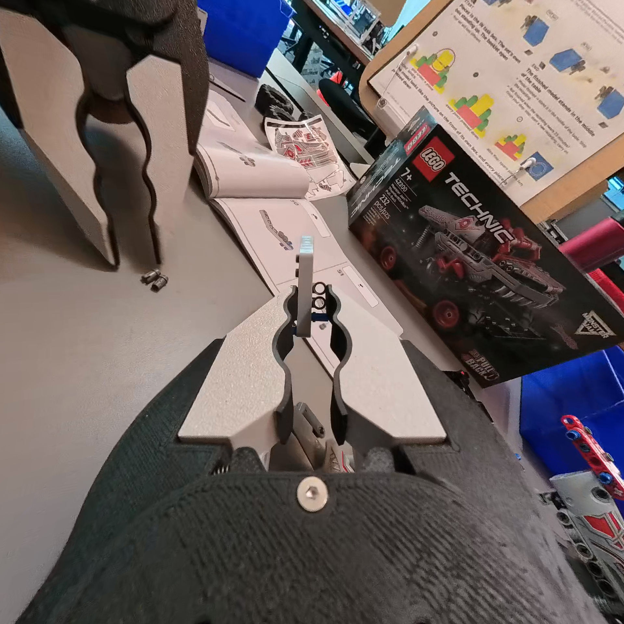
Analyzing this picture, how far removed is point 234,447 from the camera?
6.3cm

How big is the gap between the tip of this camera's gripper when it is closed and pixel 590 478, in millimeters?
208

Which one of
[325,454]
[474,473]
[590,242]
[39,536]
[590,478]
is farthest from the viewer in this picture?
[590,242]

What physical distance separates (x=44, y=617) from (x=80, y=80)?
0.180 metres

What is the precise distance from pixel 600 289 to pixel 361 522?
35.4cm

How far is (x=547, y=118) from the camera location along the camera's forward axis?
335mm

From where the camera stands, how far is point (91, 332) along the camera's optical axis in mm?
130

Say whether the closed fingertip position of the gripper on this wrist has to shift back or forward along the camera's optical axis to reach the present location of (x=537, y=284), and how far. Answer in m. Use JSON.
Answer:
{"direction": "forward", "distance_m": 0.100}

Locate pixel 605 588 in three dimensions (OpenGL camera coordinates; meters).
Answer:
(0.169, -0.159, -0.151)

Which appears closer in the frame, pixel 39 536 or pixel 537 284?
pixel 39 536

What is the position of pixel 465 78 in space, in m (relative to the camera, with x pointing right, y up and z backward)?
(0.211, 0.322, -0.360)

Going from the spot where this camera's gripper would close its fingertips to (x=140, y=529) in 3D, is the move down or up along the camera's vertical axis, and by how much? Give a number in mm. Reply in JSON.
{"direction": "down", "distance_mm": 52}

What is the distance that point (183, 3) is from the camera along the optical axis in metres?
0.128

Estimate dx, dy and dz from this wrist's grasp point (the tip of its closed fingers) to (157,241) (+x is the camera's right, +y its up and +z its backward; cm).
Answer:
(-9.0, 2.7, 0.0)

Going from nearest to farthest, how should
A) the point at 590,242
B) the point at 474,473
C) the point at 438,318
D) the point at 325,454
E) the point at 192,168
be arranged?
1. the point at 474,473
2. the point at 325,454
3. the point at 192,168
4. the point at 438,318
5. the point at 590,242

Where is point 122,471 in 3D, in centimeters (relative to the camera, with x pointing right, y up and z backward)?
(-4.1, -3.4, -5.6)

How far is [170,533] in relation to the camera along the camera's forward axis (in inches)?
1.76

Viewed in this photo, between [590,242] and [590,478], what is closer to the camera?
[590,478]

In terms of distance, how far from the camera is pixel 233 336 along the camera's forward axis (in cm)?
9.5

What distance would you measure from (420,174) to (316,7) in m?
2.028

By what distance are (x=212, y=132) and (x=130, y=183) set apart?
0.410 ft

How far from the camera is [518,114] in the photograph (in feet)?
1.128

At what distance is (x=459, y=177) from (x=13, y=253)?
0.337 metres

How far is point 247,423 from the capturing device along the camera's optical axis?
0.066 m

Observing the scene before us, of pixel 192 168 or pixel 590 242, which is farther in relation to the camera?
pixel 590 242

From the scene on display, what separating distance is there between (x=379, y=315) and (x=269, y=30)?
1.548 feet

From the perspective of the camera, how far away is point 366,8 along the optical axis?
1.470 metres
